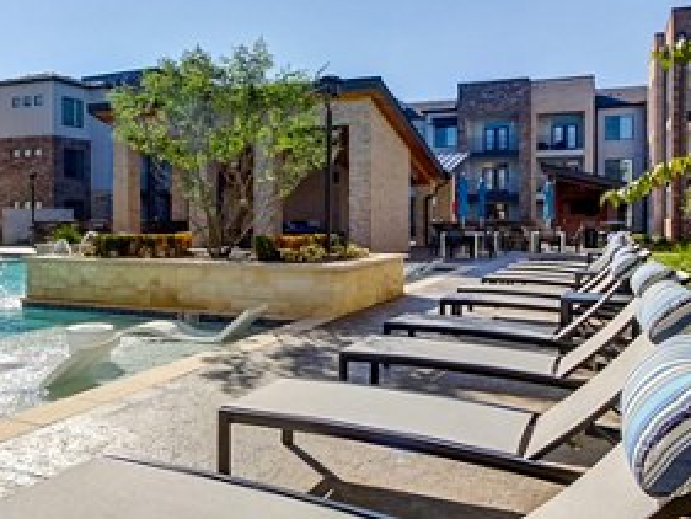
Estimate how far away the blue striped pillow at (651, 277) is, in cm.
520.3
